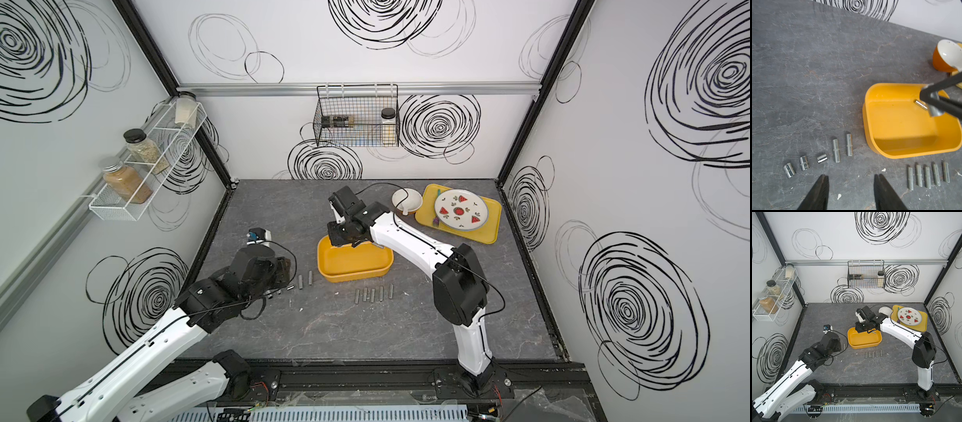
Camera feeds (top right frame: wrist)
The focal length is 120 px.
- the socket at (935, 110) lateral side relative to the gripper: right
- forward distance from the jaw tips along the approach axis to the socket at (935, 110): 0.099 meters
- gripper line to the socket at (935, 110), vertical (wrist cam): 0.006 meters up
